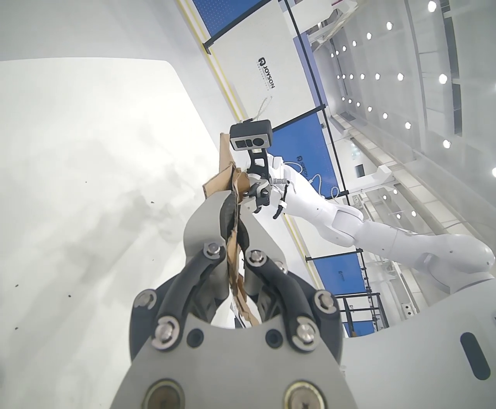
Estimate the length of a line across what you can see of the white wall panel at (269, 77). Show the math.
Real span ≈ 131.6 cm
Edge pixels: (242, 21), (289, 118)
Span in pixels = √((289 − 242)² + (118 − 21)²) = 108 px
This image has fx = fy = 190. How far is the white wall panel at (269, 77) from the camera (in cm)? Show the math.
Distance from the camera = focal length × real span ÷ span in pixels = 190 × 131.6 ÷ 108 = 231.5 cm
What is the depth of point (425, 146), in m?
4.231
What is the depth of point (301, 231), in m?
3.768
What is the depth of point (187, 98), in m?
0.552
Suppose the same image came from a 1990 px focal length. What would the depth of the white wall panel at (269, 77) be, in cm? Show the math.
Distance from the camera = focal length × real span ÷ span in pixels = 1990 × 131.6 ÷ 108 = 2424.9 cm
